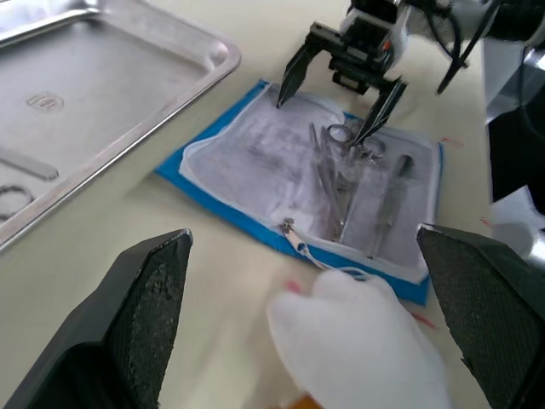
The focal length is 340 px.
**Question:** Depth-wise, the surface at (398,17) or the surface at (167,351): which comes first?
**Answer:** the surface at (167,351)

**Question:** Let me know the depth of the surface at (318,313). [inches]
**Answer:** about 5.9in

**Question:** Find out if the surface at (226,397) is farther than 3.3in from the camera
True or false?
**Answer:** true

**Question:** Is the surface at (233,365) nearer to the camera than the surface at (387,45), or the other way round?
**Answer:** the surface at (233,365)

